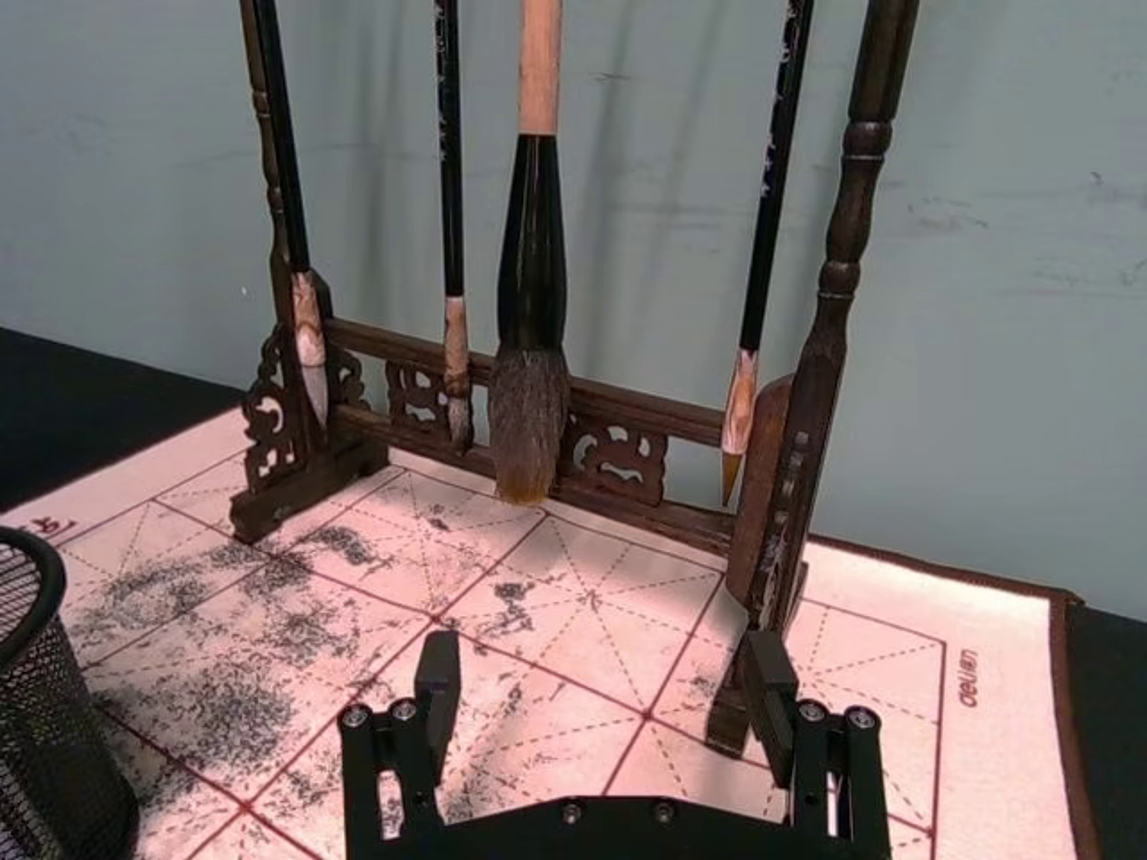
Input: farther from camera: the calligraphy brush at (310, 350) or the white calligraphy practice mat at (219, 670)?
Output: the calligraphy brush
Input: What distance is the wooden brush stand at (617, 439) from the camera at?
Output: 11.4 inches
